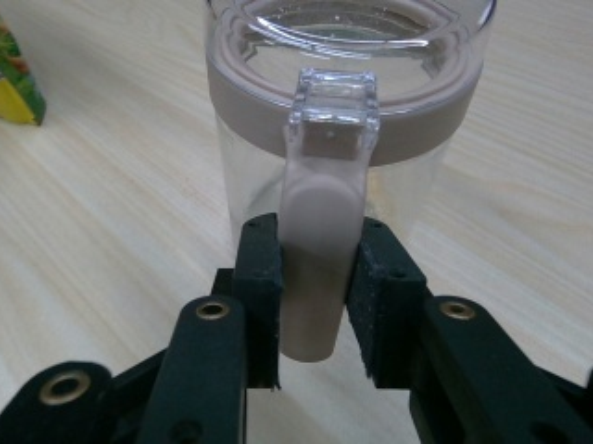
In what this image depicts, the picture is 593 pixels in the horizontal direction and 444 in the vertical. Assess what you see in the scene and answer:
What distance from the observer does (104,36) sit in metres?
0.295

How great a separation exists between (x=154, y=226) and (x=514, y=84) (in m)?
0.246

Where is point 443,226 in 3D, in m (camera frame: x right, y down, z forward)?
(0.070, 0.002, 0.196)

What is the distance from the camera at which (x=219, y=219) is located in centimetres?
19.3

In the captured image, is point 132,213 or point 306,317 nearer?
point 306,317

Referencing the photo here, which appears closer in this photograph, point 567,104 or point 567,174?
point 567,174

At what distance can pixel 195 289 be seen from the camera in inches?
6.66

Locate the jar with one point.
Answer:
(349, 95)

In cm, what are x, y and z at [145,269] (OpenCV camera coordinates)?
(-6.7, 2.1, 17.4)

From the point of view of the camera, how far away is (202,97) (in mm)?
252

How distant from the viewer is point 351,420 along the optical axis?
0.141m

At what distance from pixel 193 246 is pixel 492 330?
0.141 metres

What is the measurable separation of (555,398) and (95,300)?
162 mm

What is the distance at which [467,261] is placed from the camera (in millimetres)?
184

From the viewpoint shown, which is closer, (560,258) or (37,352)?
(37,352)

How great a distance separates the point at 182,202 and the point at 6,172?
0.327 ft

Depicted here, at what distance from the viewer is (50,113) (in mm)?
238

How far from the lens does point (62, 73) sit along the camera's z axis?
0.868ft
